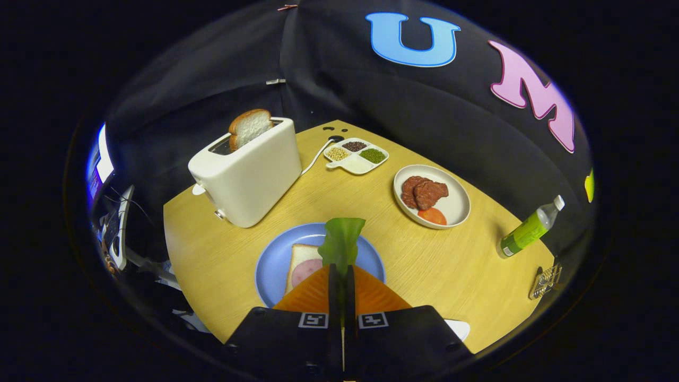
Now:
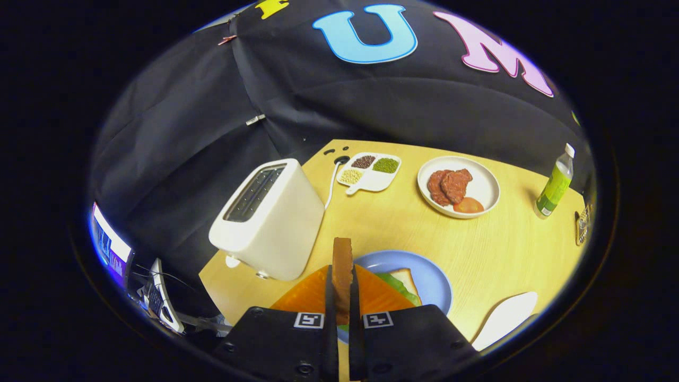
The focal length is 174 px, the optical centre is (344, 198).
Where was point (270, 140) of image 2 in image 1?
[280, 104]
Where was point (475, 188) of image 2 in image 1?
[445, 203]
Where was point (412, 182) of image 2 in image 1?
[390, 177]
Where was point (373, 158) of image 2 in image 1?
[365, 146]
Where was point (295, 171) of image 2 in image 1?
[287, 127]
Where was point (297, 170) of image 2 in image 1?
[289, 128]
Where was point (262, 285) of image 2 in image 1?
[216, 226]
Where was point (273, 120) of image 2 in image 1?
[291, 87]
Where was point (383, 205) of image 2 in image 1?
[354, 187]
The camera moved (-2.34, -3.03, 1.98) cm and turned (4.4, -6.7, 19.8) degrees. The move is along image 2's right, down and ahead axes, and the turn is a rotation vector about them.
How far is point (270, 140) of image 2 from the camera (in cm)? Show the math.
Same point in image 1: (280, 104)
Lens distortion: too large to triangulate
Depth ≈ 85.4 cm
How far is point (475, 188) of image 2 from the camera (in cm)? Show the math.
Same point in image 1: (445, 203)
Lens distortion: too large to triangulate
Depth ≈ 32.3 cm
